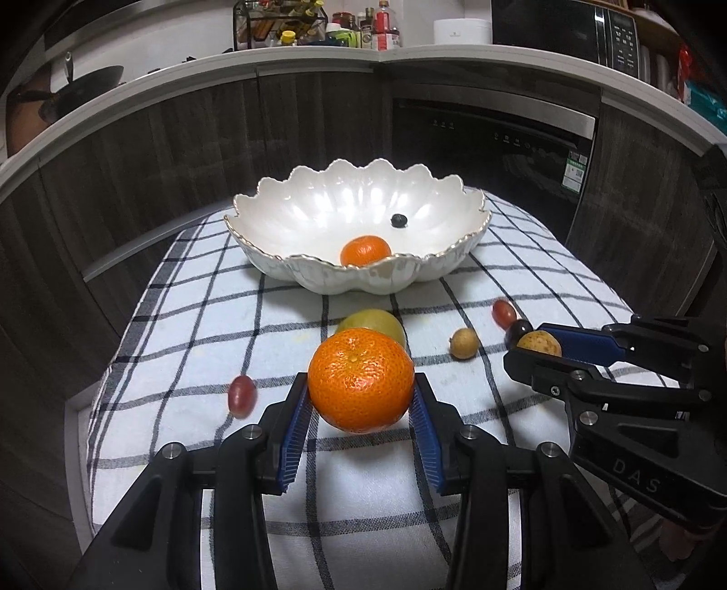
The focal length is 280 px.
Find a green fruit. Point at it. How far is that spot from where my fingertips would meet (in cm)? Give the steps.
Where the fingertips would meet: at (360, 381), depth ~ 13.1 cm
Green fruit: at (380, 320), depth ~ 17.4 cm
Ahead = object depth - fingertip depth = 17.4 - 13.1 = 4.3 cm
Right of the fingertips ~ 1.2 cm
Down from the fingertips ~ -2.8 cm
Total distance = sqrt(ahead**2 + right**2 + down**2) = sqrt(4.3**2 + 1.2**2 + (-2.8)**2) = 5.3 cm
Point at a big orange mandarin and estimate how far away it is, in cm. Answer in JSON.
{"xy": [359, 371], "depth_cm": 10.0}
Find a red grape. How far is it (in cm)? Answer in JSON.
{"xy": [243, 392], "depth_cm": 17.0}
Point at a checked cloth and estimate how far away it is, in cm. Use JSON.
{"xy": [359, 519], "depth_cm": 11.7}
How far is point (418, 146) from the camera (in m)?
0.712
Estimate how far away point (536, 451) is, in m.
0.064
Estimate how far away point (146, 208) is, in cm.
50.0
